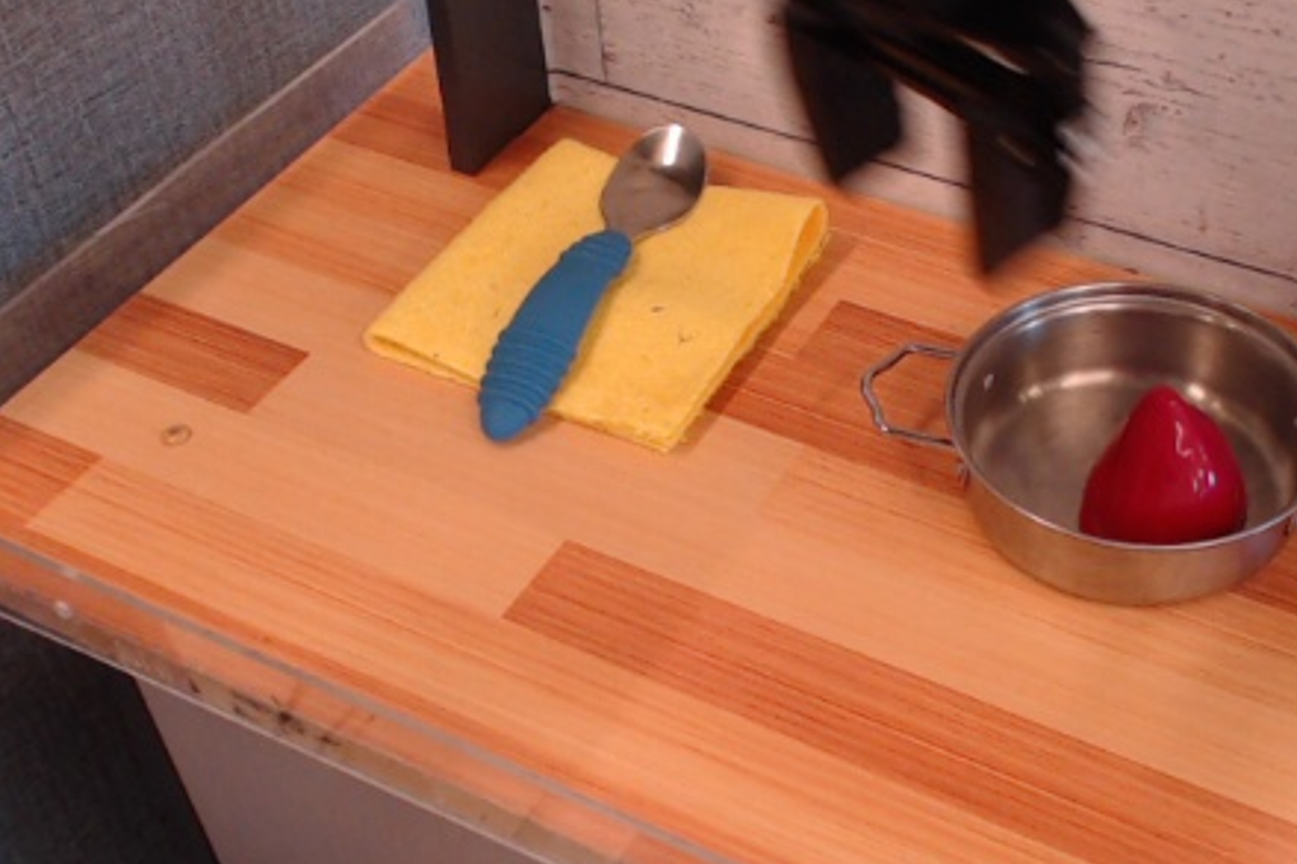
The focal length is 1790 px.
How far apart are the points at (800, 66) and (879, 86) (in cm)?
2.3
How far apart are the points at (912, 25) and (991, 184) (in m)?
0.047
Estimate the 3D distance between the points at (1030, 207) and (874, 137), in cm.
5.9
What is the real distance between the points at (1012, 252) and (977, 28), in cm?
5.5
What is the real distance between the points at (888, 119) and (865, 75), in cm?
1.7
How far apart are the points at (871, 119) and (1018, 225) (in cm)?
6.6
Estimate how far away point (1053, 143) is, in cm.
38.1
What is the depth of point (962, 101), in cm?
40.1
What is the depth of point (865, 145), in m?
0.452
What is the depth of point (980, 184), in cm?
39.6
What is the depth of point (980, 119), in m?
0.381
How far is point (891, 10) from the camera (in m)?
0.388
